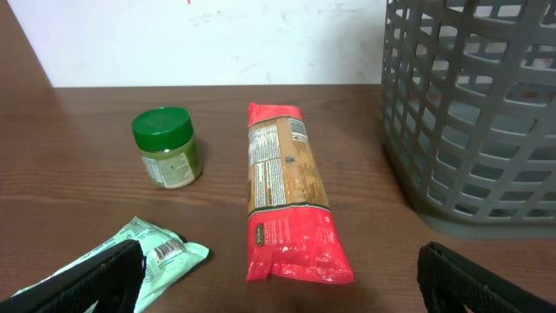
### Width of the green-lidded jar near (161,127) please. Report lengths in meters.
Roughly 0.061 meters.

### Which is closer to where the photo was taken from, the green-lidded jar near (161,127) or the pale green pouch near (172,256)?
The pale green pouch is closest.

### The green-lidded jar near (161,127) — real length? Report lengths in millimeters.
I'd put the green-lidded jar near (161,127) at 98 millimeters.

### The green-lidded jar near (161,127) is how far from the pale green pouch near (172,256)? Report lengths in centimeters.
It comes to 14.6 centimeters.

